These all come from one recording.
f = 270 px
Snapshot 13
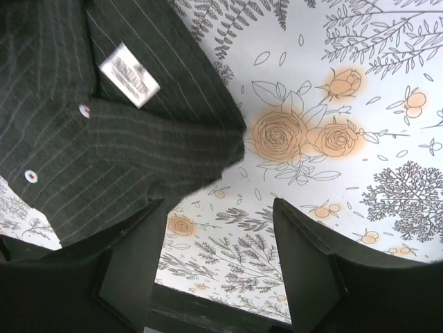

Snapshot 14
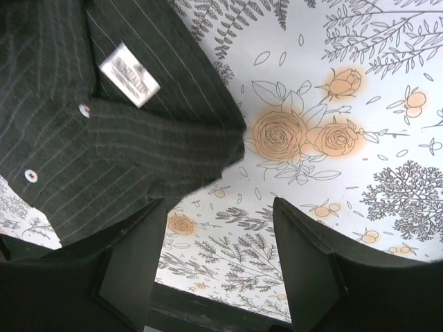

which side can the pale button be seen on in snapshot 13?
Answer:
left
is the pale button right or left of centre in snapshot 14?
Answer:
left
